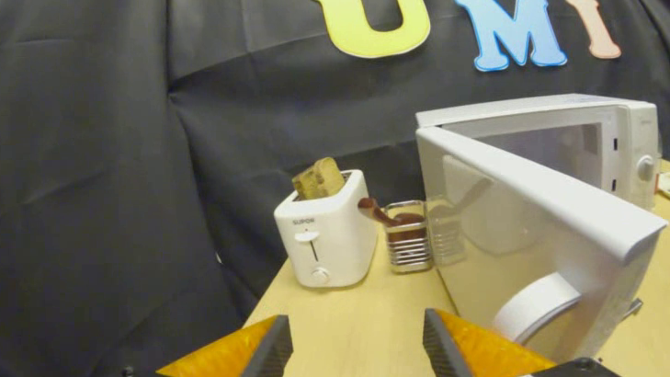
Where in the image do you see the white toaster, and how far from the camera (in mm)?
x=326, y=237, 460 mm

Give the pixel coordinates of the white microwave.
x=574, y=122

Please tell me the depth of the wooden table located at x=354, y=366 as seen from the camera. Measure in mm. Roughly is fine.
Its depth is about 313 mm.

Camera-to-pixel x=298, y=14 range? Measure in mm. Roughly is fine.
About 729 mm from the camera.

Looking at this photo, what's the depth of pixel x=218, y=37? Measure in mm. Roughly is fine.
Estimated at 746 mm.

